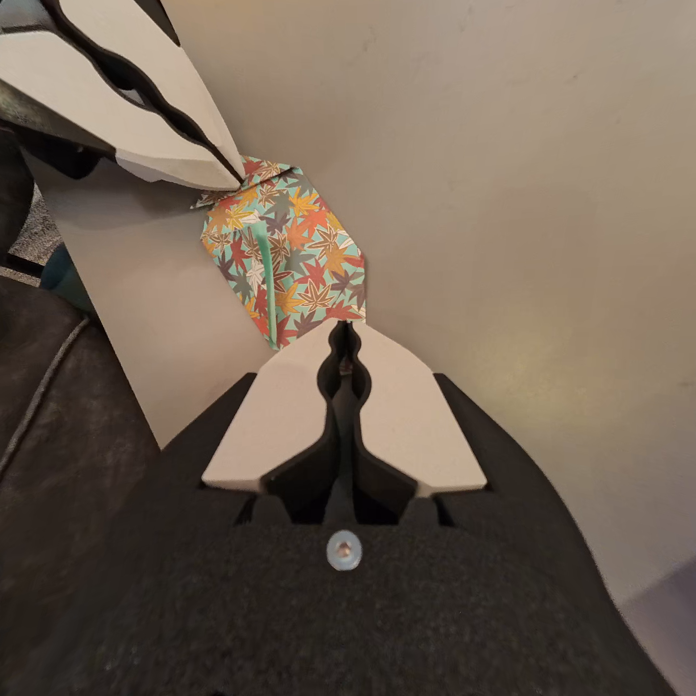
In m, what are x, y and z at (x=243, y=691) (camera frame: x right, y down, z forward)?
(-0.013, 0.043, 0.036)

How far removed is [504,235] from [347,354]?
0.319ft

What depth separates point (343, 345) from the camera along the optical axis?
12.6 centimetres

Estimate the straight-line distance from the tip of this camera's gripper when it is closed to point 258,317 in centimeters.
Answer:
4.9

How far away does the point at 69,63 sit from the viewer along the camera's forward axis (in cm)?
11.6

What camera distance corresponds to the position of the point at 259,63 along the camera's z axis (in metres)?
0.185

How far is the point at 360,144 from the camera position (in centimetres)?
16.5

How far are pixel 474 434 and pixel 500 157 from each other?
0.491 feet

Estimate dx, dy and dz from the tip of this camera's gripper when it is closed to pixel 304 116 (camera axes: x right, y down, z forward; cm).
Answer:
(-2.5, -12.7, 3.1)

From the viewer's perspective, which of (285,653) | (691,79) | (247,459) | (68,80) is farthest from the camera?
(691,79)

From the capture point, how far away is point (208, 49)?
0.193 m

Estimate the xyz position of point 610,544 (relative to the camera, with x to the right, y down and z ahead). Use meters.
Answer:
(0.105, 0.079, 0.117)

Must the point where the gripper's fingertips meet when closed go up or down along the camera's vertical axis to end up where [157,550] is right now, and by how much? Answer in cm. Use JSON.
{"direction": "down", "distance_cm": 4.7}

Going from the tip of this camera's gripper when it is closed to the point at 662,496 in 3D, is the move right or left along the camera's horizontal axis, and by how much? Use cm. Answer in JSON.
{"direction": "right", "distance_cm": 12.7}

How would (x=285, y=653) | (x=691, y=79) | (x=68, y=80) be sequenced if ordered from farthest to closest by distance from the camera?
(x=691, y=79), (x=68, y=80), (x=285, y=653)

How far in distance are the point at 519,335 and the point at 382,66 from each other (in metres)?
0.173

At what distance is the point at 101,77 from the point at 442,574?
0.204 metres

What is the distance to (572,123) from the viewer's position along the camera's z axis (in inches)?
5.81

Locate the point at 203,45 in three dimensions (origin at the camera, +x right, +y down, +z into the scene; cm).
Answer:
(-9.6, -20.1, 19.4)

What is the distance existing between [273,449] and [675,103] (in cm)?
23.7

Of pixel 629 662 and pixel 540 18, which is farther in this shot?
pixel 540 18

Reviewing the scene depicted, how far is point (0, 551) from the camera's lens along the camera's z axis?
148 millimetres

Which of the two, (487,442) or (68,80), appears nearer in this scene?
(487,442)

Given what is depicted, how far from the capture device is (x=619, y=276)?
5.23 inches

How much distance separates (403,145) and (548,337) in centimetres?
12.6

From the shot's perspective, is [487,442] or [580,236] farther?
[580,236]

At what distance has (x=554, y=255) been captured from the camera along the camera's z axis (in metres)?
0.139
